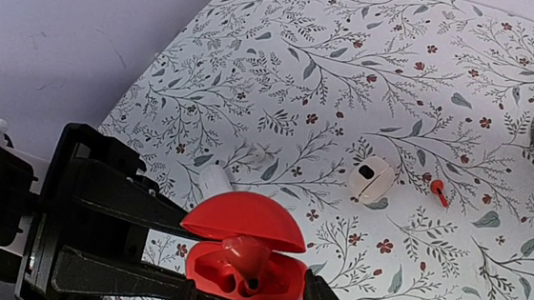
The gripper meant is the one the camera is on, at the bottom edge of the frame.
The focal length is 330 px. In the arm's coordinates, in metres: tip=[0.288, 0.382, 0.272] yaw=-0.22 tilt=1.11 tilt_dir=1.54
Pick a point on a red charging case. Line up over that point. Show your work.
Red charging case: pixel (230, 215)
Where the gripper would land: (265, 295)
Offset right in the image ~ -0.006 m
Offset up in the image ~ 0.025 m
Image right, in the arm's axes = (cos(yaw), sin(yaw)) = (cos(-0.22), sin(-0.22)) = (0.976, -0.218)
Image up, in the arm's axes = (-sin(yaw), cos(yaw)) = (0.218, 0.976)
Move = offset right * image right + offset up * image up = -0.006 * (0.976, -0.218) + 0.025 * (0.218, 0.976) = (0.000, 0.026) m
Goal = tip + move = (0.288, 0.382) + (0.000, 0.026) = (0.288, 0.408) m
Length of the move = sqrt(0.000**2 + 0.026**2) = 0.026 m
Lined up to begin with (within 0.02 m)? 0.026 >= 0.02, so no
